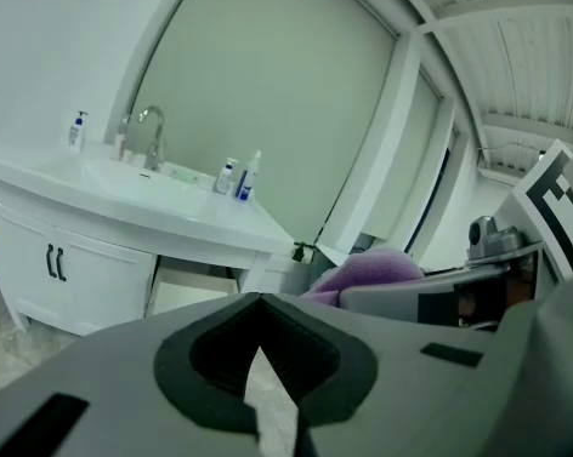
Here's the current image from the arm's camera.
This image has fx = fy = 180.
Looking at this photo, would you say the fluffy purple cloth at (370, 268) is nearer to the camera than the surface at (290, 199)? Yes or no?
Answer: yes
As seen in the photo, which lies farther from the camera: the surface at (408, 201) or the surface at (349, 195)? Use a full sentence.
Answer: Of the surface at (408, 201) and the surface at (349, 195), the one farther from the camera is the surface at (408, 201).
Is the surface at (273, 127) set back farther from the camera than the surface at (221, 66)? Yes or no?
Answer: yes
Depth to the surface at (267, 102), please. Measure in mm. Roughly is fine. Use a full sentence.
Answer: The z-distance from the camera to the surface at (267, 102) is 913 mm.
